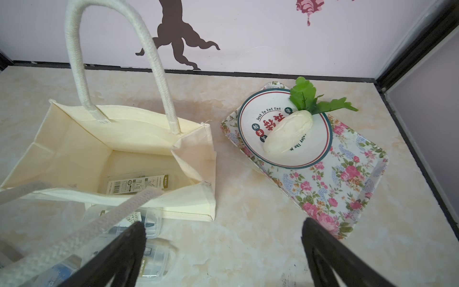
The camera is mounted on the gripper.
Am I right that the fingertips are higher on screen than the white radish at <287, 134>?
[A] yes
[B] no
B
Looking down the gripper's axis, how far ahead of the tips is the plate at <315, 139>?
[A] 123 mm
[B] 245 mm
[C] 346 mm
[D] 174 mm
B
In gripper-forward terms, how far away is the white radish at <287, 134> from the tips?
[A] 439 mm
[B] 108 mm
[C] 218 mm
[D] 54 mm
C
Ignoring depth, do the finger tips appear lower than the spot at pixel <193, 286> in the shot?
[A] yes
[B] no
B
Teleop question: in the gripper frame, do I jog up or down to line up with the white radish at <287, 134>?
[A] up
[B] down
B
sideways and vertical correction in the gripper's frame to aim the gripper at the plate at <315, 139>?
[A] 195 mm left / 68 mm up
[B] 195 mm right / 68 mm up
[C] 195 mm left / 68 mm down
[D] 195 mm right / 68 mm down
D
